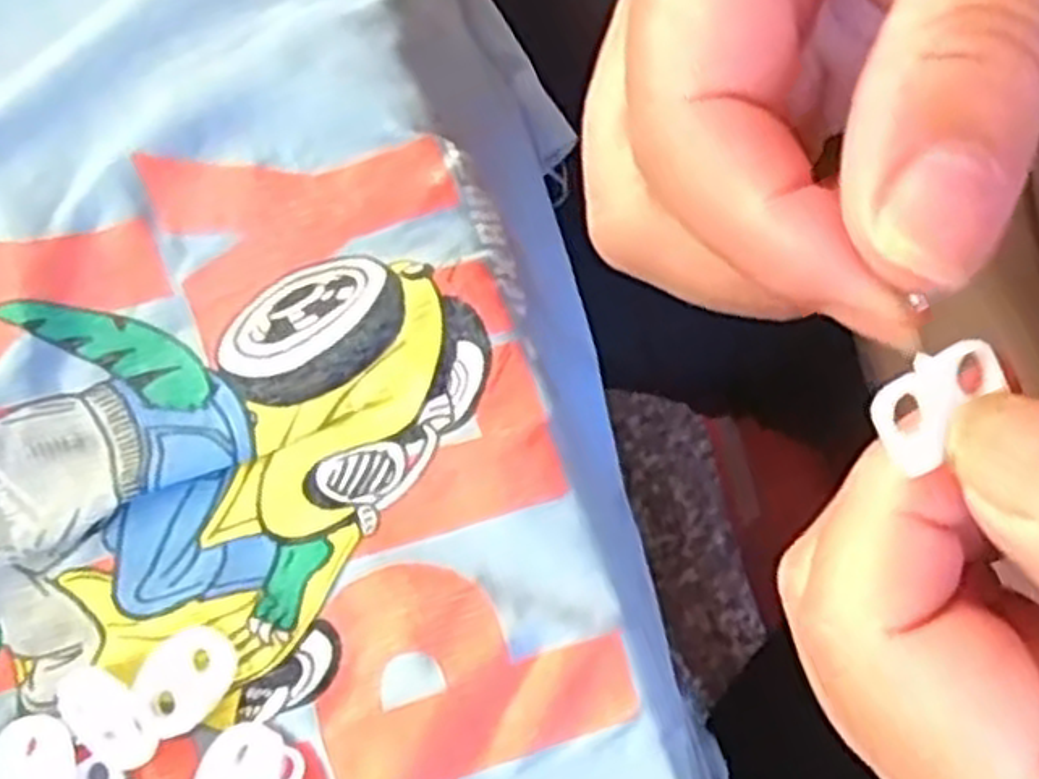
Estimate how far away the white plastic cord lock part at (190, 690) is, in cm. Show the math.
Edges: (227, 638), (142, 724)
Actual size: about 2.3 cm
Size in pixels = sqrt((227 - 142)^2 + (724 - 638)^2) = 121 px
Focal length: about 1050 px
Distance from the camera = focal length * actual size / size in pixels = 1050 * 2.3 / 121 = 20.0 cm
